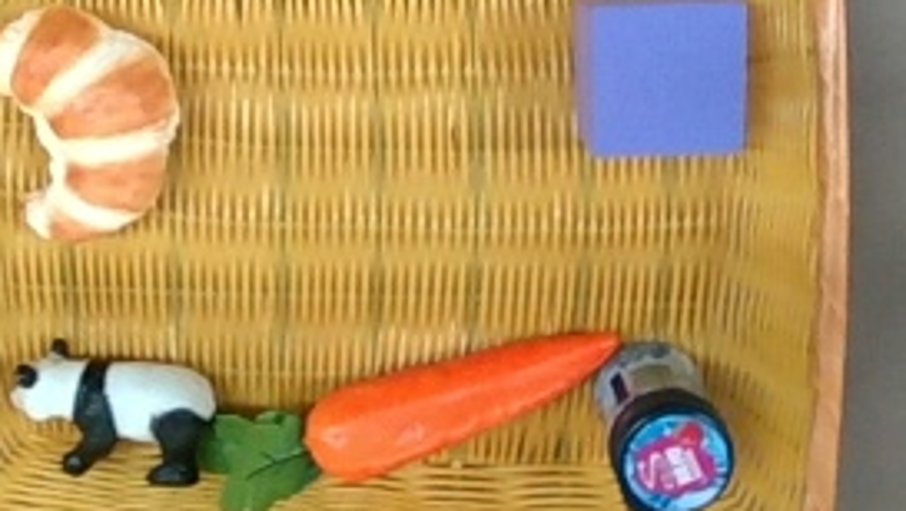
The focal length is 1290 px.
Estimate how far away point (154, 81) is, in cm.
53.6
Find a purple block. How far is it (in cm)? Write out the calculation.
Position in the image: (662, 58)
Edges: (580, 78), (746, 72)
Size in the image = √((746 - 580)² + (78 - 72)²) = 166 px
True size ≈ 6.5 cm
Distance = focal length × true size / size in the image = 1290 × 6.5 / 166 = 50.5 cm
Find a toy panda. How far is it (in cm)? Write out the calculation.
Position in the image: (137, 403)
Edges: (10, 397), (199, 434)
Size in the image = √((199 - 10)² + (434 - 397)²) = 193 px
True size ≈ 8.6 cm
Distance = focal length × true size / size in the image = 1290 × 8.6 / 193 = 57.5 cm
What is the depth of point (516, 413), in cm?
56.6
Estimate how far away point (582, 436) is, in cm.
58.7
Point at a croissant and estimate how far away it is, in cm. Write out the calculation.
Position in the image: (94, 91)
Edges: (38, 11), (131, 221)
Size in the image = √((131 - 38)² + (221 - 11)²) = 230 px
True size ≈ 9.6 cm
Distance = focal length × true size / size in the image = 1290 × 9.6 / 230 = 53.8 cm
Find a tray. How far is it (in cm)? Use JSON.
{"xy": [383, 204], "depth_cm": 57.8}
